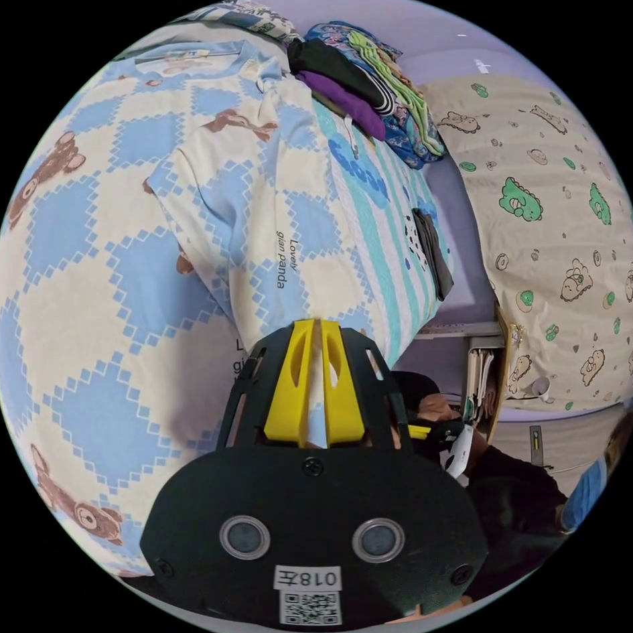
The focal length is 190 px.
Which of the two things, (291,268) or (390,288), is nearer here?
(291,268)

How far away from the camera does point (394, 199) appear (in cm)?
53.4

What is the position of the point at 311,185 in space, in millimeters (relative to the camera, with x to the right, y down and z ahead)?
(-6, -157, 196)

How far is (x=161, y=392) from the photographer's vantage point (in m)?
0.099

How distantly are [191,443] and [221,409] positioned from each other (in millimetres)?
39

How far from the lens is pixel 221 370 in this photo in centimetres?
13.5

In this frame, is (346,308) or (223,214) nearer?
(223,214)

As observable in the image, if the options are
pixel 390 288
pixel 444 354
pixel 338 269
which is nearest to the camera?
pixel 338 269

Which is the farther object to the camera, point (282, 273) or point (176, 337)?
point (282, 273)

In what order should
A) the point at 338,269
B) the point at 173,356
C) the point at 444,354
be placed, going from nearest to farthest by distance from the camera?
the point at 173,356, the point at 338,269, the point at 444,354

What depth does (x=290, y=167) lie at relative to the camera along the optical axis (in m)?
0.174

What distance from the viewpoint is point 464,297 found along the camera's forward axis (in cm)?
107.4

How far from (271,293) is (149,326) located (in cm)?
9.8

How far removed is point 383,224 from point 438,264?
0.535 m

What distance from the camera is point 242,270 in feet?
0.453

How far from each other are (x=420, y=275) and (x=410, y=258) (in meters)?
0.088

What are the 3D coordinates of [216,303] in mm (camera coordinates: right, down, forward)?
(-81, -11, 139)

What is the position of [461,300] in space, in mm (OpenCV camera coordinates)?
(1024, -121, 1102)

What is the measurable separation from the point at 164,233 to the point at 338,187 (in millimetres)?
287

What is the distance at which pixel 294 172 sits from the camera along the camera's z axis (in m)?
0.178

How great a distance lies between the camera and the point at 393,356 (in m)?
0.384

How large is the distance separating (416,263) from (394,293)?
11.99 inches

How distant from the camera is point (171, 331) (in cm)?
11.1
